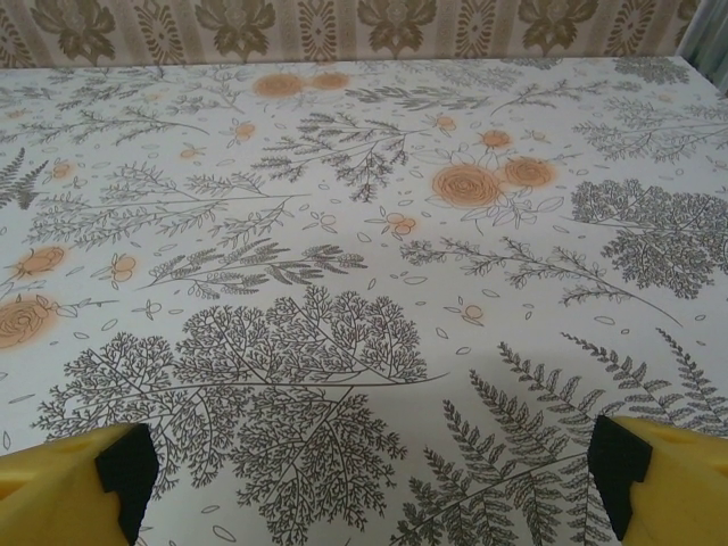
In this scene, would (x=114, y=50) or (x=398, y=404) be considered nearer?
(x=398, y=404)

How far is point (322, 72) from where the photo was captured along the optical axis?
364 millimetres

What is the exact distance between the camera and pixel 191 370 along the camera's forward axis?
0.187 m

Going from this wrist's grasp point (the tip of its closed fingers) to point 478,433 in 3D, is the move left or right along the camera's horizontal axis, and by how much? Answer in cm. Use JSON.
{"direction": "right", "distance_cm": 4.1}

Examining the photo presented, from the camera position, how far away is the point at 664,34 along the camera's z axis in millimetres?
406

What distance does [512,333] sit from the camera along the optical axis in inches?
7.76

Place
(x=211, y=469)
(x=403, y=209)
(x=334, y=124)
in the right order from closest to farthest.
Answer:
1. (x=211, y=469)
2. (x=403, y=209)
3. (x=334, y=124)

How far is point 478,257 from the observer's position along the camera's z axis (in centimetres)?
22.8

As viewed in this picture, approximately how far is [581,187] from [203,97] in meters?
0.279

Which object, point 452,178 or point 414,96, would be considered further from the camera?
point 414,96

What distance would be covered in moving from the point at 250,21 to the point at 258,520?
39.7 centimetres

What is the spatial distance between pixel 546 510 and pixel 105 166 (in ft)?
0.996

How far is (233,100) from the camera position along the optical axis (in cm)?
33.6

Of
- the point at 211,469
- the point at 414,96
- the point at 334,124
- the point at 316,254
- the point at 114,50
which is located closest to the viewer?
the point at 211,469

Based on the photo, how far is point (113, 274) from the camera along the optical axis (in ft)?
0.729

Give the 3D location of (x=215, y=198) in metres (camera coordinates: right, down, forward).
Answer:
(-0.089, -0.043, 0.260)

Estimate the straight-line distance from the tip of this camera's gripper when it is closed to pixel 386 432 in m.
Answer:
0.080

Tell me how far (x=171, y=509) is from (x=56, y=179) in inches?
8.87

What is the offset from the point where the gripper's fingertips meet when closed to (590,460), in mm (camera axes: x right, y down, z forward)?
(47, 5, 1)

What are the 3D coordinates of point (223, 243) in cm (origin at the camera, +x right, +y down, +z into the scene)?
(-7.6, -1.5, 23.5)

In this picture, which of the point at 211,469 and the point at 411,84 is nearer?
the point at 211,469

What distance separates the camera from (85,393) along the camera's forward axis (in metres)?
0.180

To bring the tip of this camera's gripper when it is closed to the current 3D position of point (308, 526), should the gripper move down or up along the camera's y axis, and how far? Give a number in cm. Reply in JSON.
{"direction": "down", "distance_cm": 5.0}

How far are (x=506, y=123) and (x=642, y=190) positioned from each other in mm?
99

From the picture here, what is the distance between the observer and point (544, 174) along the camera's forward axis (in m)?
0.273

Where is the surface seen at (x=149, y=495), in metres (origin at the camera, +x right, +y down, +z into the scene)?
(-0.046, 0.047, 0.092)

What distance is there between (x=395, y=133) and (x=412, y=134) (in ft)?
0.038
